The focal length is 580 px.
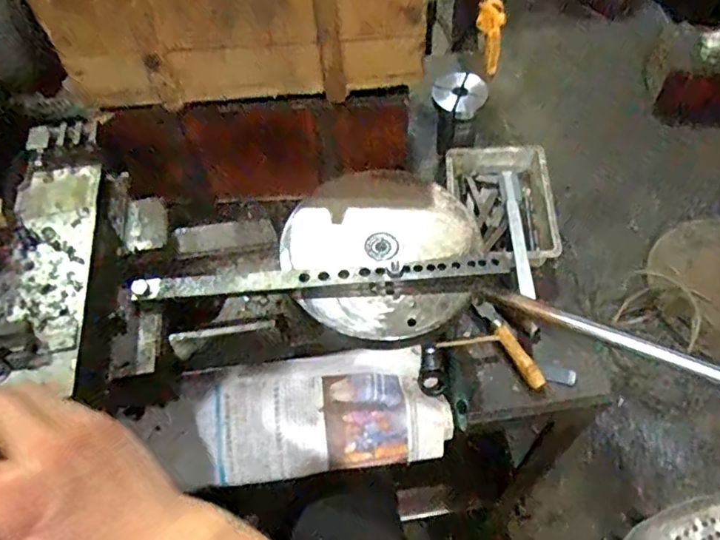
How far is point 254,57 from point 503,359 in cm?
41.6

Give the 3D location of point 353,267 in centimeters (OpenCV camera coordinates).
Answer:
(-0.6, -0.2, 52.6)

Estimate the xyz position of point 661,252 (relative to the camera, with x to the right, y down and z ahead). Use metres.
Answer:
(0.826, -0.047, 1.551)

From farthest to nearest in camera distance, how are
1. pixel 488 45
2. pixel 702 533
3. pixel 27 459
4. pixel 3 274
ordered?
pixel 488 45 → pixel 702 533 → pixel 3 274 → pixel 27 459

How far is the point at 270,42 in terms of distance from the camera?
1.906ft

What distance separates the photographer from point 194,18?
1.785ft

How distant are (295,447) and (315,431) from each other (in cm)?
2.6

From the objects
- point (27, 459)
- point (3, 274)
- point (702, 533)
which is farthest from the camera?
point (702, 533)

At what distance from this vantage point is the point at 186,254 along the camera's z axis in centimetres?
59.2

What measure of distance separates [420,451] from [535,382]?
0.141 m

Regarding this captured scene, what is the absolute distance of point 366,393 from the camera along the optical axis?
58.7 cm

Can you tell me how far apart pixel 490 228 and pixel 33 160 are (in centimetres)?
49.8

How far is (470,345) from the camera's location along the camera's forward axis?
63.6 centimetres

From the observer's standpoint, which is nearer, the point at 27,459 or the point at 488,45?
the point at 27,459

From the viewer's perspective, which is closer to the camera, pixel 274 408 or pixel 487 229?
pixel 274 408

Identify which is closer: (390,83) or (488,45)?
(390,83)

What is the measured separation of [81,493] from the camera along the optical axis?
25.5 centimetres

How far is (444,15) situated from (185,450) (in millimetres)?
706

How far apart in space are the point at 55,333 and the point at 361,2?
1.305ft

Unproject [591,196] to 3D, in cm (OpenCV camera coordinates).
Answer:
(72.5, -23.0, 177.6)

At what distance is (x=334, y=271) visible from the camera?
0.525 metres

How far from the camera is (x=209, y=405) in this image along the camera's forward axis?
1.931 feet

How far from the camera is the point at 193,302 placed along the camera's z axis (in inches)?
20.47
